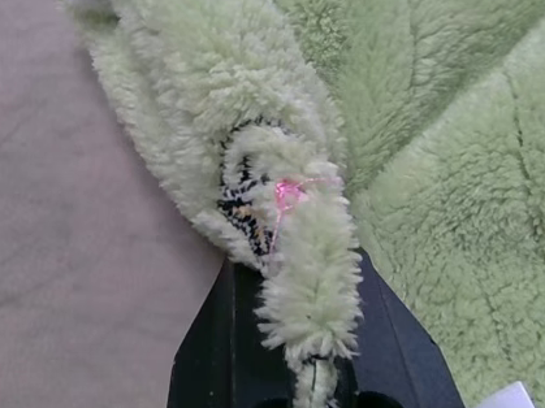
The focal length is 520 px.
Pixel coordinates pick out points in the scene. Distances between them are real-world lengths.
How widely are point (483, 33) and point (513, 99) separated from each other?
0.013 meters

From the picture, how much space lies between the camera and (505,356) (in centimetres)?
8.4

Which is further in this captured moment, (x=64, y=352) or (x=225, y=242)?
(x=64, y=352)

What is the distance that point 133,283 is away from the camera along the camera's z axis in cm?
10.7

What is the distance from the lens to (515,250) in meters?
0.090

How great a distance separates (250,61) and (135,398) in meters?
0.067

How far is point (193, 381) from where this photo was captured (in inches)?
2.40

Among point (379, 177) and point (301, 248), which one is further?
point (379, 177)

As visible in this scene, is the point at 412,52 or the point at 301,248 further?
the point at 412,52

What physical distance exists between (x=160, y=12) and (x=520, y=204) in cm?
6.7

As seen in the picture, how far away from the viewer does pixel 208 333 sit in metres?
0.064

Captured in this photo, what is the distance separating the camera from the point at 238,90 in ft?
0.230

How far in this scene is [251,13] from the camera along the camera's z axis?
76 millimetres

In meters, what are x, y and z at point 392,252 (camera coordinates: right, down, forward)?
(0.020, 0.008, 0.089)

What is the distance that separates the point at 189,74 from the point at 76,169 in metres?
0.056

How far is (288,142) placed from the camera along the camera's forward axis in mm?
69

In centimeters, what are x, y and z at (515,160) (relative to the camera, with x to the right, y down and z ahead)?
(4.2, -0.8, 9.2)

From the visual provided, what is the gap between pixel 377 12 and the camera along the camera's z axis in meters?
0.094

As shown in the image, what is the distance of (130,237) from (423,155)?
0.063 meters

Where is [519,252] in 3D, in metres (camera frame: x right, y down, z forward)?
(0.042, 0.008, 0.090)
